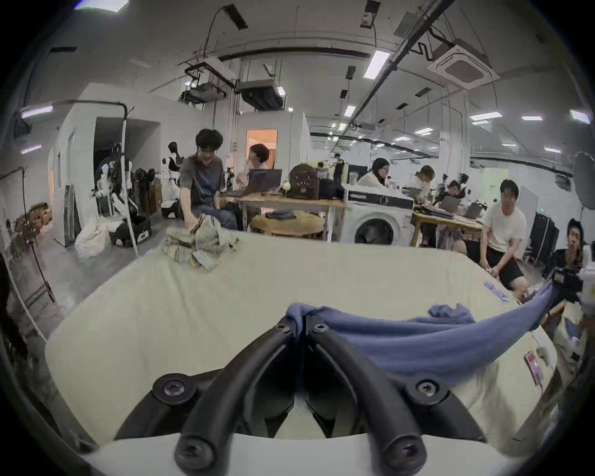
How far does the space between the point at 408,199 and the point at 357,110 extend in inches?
258.65

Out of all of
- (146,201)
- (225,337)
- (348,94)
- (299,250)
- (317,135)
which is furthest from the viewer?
(317,135)

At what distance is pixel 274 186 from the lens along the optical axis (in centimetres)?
156.8

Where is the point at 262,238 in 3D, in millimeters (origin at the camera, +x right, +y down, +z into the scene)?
(-199, 0, 967)

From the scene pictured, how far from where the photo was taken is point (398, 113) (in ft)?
19.071

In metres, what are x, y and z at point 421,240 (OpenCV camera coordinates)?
(1.715, 0.020, 2.065)

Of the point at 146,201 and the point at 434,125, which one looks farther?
the point at 434,125

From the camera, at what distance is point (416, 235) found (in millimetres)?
1341

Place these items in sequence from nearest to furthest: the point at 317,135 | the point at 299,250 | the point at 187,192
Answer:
the point at 299,250, the point at 187,192, the point at 317,135

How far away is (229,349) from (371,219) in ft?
4.273

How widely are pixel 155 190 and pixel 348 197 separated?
4.470 m

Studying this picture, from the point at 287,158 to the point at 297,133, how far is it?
97.1 centimetres

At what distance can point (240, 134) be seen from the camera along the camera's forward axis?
5.311 meters

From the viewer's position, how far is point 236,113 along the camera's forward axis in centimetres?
494.0

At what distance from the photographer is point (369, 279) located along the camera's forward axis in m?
0.642

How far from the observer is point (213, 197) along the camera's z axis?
1418 mm

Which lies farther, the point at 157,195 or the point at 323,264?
the point at 157,195

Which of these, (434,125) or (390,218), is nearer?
(390,218)

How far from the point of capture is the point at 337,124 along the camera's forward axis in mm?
6420

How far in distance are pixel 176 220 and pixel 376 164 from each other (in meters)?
3.550

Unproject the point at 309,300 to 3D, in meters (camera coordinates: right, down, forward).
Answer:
(0.036, 0.191, 0.520)

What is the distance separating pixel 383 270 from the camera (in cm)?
71.5

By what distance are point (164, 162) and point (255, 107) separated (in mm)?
3824
